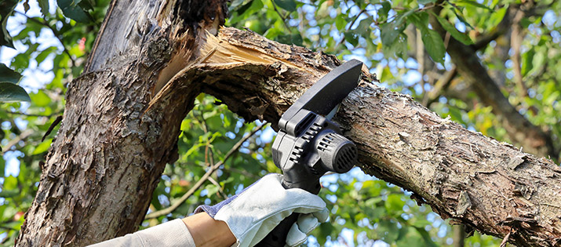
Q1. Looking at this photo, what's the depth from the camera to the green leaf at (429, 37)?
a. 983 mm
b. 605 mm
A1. a. 983 mm

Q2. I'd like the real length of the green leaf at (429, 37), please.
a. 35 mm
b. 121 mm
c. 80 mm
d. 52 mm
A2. c. 80 mm

